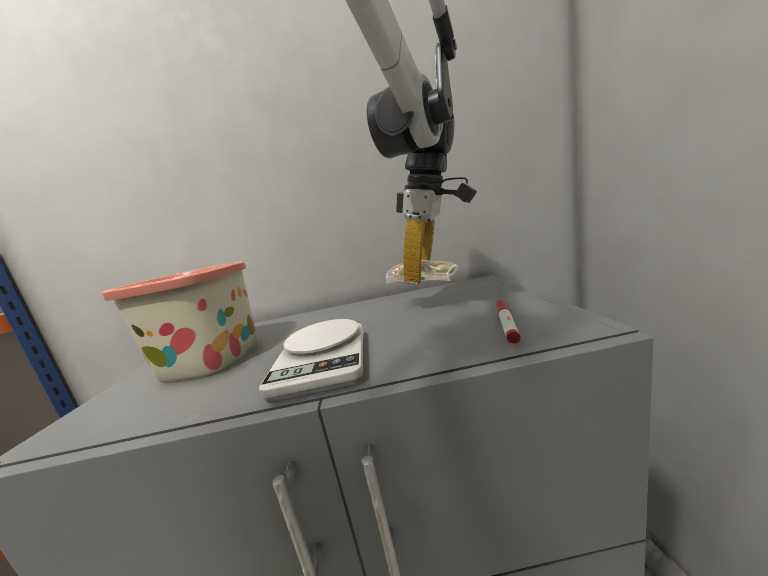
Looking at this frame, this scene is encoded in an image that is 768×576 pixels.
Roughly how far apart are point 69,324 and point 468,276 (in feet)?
3.358

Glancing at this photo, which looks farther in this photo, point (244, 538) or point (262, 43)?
point (262, 43)

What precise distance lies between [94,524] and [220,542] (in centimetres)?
14.3

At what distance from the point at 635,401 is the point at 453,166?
568mm

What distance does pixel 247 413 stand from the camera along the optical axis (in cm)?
32.6

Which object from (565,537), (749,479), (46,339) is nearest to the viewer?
(565,537)

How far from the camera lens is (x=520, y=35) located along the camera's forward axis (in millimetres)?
622

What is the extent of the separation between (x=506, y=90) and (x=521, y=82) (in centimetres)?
3.9

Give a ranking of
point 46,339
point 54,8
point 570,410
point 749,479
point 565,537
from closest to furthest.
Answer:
point 570,410
point 565,537
point 749,479
point 54,8
point 46,339

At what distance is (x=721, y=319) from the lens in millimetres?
461

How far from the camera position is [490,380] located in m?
0.317

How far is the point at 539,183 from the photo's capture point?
0.696 m

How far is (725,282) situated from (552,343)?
1.202 feet

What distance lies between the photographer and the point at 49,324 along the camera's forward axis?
68.4 centimetres

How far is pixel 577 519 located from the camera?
0.374 m

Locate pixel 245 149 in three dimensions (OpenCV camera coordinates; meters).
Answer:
(-0.319, -0.319, 0.631)

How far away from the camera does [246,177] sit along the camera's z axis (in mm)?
644

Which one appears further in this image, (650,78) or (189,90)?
(189,90)

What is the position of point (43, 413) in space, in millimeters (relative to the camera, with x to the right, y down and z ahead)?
(-909, 335, 732)

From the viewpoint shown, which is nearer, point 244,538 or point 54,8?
point 244,538

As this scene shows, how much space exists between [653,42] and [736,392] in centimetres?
61.7

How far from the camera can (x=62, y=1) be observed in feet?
1.804

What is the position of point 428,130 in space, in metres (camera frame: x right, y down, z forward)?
(0.057, -0.203, 0.354)
